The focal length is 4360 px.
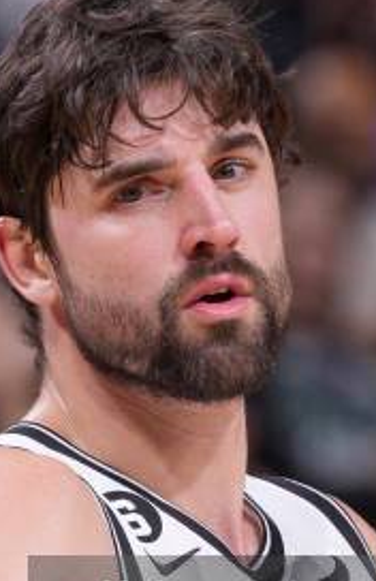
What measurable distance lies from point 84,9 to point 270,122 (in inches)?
14.7

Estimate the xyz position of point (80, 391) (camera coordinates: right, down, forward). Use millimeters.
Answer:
(-156, 146, 6286)

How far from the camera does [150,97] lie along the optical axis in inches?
238

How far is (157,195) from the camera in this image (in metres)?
5.99

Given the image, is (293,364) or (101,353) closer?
(101,353)

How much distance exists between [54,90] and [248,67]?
0.35 m

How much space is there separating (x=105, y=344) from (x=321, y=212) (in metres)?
8.52

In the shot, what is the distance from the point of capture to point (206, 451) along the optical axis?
6.35 meters

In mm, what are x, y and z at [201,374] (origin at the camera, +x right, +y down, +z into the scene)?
(19, 116, 5980)

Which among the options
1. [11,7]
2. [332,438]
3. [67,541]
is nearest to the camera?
[67,541]

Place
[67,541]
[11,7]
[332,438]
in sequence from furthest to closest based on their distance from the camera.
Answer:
1. [11,7]
2. [332,438]
3. [67,541]

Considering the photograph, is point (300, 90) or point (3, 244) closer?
point (3, 244)

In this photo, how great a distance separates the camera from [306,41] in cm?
1710

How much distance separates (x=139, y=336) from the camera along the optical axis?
6000 mm

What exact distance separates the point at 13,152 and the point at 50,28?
194mm

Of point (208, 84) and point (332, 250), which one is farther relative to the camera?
point (332, 250)

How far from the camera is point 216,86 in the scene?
616 centimetres

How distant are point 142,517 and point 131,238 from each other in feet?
1.26

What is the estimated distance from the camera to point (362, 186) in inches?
611

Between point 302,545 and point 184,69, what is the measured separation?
86cm

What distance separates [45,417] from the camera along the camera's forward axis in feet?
20.8

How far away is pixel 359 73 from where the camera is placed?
1595 centimetres

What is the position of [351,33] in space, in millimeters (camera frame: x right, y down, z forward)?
(644, -1015, 17227)
